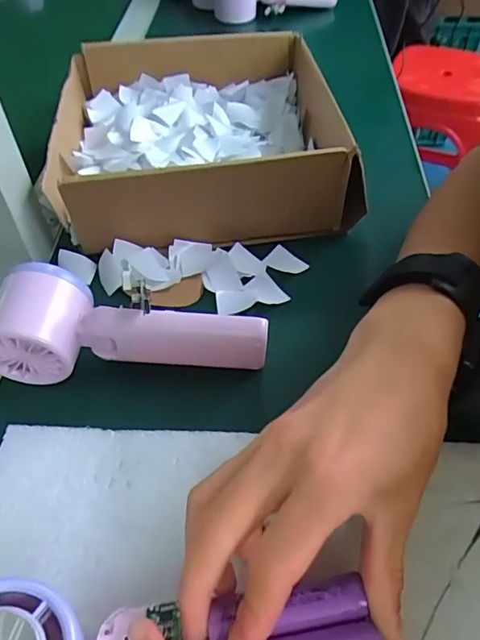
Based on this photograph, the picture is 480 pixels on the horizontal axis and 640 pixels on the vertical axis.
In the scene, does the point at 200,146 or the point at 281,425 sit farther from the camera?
the point at 200,146

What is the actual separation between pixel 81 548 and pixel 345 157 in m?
0.284

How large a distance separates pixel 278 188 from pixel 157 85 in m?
0.192

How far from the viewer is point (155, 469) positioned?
27.1 centimetres

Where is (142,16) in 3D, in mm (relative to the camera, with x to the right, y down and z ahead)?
(-139, -431, 728)

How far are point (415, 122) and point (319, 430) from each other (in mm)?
1115

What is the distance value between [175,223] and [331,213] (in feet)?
0.379

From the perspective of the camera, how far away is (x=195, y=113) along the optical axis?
1.488ft

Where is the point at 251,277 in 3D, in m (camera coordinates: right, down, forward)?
(0.008, -0.030, 0.366)

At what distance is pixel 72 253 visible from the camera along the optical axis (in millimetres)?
375

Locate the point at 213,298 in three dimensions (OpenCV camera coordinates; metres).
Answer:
(-0.018, -0.015, 0.360)

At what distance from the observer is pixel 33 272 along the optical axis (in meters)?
0.301

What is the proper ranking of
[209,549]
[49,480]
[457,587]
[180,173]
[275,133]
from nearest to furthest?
[209,549]
[457,587]
[49,480]
[180,173]
[275,133]

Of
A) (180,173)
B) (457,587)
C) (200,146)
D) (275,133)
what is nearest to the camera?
(457,587)

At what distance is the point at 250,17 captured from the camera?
642 millimetres

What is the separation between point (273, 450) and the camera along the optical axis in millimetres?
196

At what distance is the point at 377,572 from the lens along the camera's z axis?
20.2 centimetres

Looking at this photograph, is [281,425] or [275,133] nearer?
[281,425]

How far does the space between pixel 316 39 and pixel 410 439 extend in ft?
2.238

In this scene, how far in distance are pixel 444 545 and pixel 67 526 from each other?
0.186 meters

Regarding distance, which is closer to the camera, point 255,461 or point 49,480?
point 255,461

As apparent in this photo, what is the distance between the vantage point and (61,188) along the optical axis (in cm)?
33.1

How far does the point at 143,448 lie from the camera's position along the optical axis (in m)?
0.279
